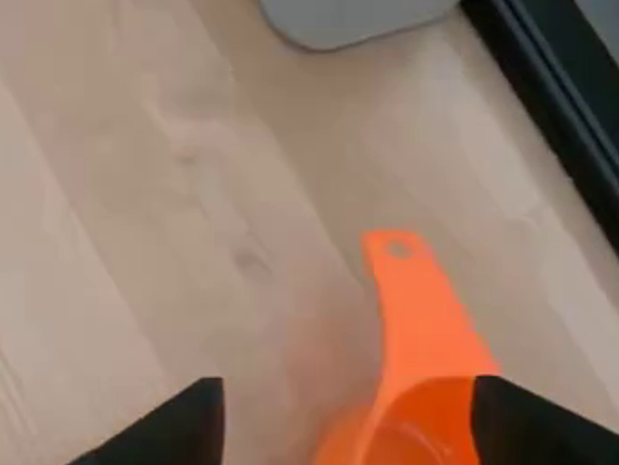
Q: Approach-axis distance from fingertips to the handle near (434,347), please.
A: 85 millimeters
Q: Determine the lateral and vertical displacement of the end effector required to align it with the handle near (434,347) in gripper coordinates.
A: right 38 millimeters, down 30 millimeters
